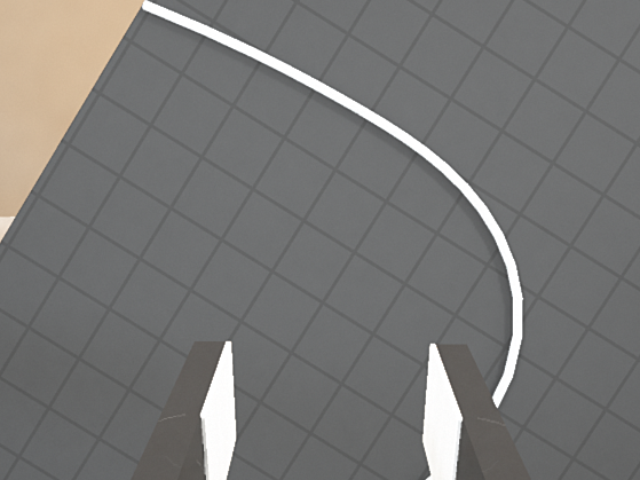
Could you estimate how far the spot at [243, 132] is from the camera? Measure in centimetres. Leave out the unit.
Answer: 35.9
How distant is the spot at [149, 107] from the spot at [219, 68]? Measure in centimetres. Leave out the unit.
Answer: 5.3
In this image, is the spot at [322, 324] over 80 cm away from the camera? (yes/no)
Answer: no
